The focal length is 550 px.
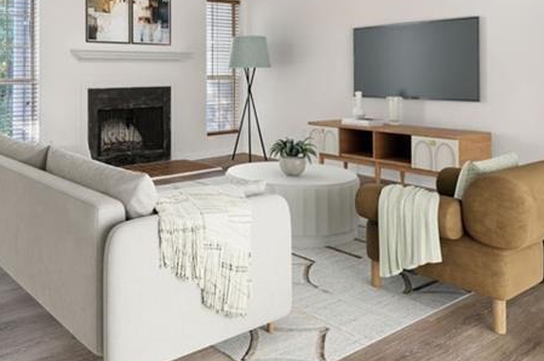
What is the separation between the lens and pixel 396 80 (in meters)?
5.76

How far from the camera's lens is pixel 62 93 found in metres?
5.45

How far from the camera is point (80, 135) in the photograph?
5.71m

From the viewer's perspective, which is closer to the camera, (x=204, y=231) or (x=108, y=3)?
(x=204, y=231)

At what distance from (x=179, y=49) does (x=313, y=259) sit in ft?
12.6

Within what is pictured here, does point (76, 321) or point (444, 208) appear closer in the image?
point (76, 321)

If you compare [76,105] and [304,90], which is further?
[304,90]

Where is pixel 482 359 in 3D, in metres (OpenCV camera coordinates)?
(0.81, 0.69, 2.62)

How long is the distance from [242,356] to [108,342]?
64cm

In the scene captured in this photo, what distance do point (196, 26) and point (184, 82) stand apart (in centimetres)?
75

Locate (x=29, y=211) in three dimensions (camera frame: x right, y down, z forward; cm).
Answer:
(-114, 15, 246)

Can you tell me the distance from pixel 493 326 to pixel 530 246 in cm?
40

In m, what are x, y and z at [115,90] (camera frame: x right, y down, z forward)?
(-1.77, -1.01, 5.93)

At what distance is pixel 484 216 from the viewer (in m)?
2.72

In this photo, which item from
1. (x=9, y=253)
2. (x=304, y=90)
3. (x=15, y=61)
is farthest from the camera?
(x=304, y=90)

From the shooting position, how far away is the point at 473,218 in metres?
2.77

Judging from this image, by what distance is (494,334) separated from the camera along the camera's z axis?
2850mm

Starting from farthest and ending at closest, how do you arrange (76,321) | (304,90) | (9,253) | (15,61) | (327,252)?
1. (304,90)
2. (15,61)
3. (327,252)
4. (9,253)
5. (76,321)

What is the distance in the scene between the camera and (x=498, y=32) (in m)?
5.14

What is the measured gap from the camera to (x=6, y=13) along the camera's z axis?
195 inches

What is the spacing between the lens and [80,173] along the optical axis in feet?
7.73

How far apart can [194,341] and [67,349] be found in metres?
0.57

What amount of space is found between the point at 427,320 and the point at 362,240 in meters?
1.19
